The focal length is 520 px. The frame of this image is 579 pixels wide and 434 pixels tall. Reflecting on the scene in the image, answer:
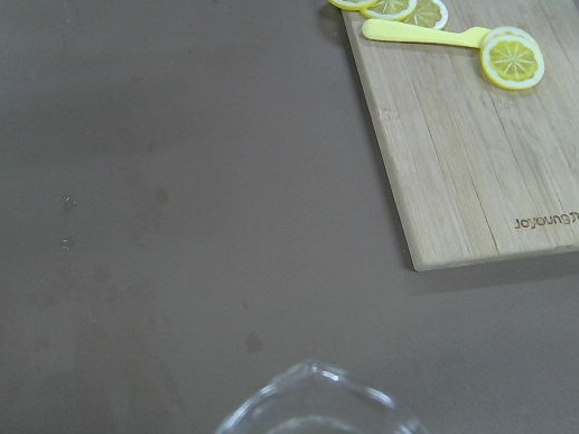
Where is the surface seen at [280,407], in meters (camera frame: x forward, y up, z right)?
(0.361, -0.134, -0.006)

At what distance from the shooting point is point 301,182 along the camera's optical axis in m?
0.45

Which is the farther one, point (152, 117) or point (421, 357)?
point (152, 117)

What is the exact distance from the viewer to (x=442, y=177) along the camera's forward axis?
0.44 metres

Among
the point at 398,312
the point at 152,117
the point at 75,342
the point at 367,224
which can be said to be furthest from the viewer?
the point at 152,117

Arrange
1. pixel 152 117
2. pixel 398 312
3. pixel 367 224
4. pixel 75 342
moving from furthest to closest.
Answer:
1. pixel 152 117
2. pixel 367 224
3. pixel 398 312
4. pixel 75 342

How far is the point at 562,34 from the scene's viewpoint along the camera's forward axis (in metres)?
0.53

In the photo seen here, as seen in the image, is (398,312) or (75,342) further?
(398,312)

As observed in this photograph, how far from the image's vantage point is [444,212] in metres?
0.43

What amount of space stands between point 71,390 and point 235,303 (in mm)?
132

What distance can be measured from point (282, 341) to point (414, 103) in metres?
0.24

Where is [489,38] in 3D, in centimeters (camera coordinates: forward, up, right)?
(49.7, 16.7, 18.8)

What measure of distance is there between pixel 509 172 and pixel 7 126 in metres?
0.44

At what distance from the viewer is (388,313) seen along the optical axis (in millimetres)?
403

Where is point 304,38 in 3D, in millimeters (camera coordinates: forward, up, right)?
(525, 179, 14)

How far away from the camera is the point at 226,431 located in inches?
13.88

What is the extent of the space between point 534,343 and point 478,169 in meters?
0.15

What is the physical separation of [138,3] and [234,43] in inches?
4.43

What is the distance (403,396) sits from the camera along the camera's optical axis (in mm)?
376

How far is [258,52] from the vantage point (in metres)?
0.51

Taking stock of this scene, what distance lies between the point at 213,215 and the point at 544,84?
13.07 inches

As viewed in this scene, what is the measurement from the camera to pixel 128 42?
50.7cm
